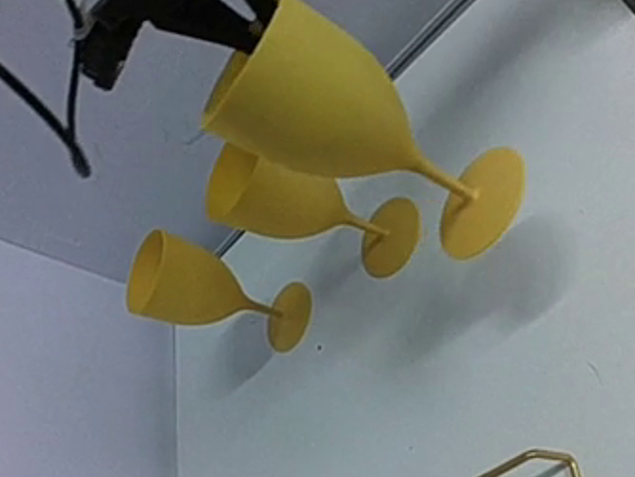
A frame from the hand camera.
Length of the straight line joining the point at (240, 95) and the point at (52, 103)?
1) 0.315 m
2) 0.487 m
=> 2
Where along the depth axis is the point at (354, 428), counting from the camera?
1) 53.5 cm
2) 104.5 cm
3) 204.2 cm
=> 1
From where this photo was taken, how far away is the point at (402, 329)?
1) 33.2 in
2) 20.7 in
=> 2
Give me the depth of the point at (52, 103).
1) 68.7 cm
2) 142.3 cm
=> 1
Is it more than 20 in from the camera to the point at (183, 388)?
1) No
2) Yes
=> 2
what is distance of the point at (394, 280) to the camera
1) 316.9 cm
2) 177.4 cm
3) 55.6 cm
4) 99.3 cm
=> 3
